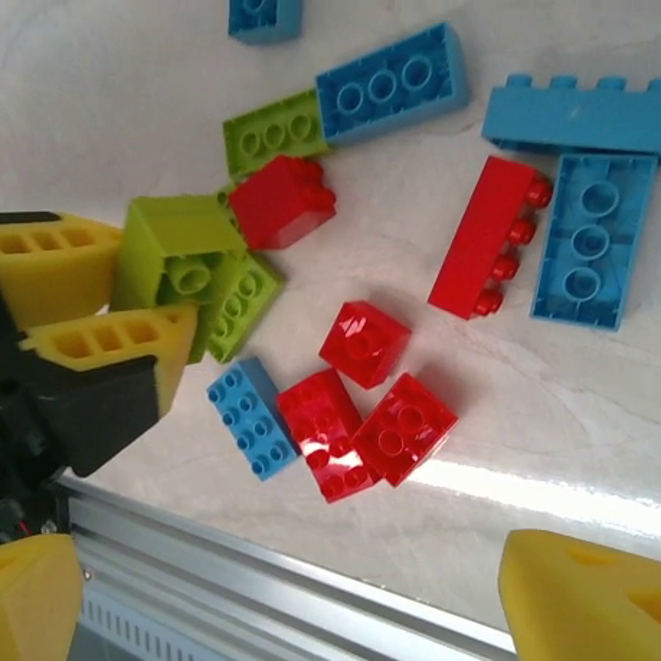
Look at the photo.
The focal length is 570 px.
Is the blue plate at (252, 418) to the left or right of the gripper in the image?
left

gripper close to the green plate at (244, 306): should it move right or left to back off?
right

If the blue plate at (252, 418) had to go to where the red brick at (282, 202) is, what would the move be in the camera's left/right, up/down and forward/back directions? Use cm. Count right and up and forward as positive.
1.7, 11.0, -4.3

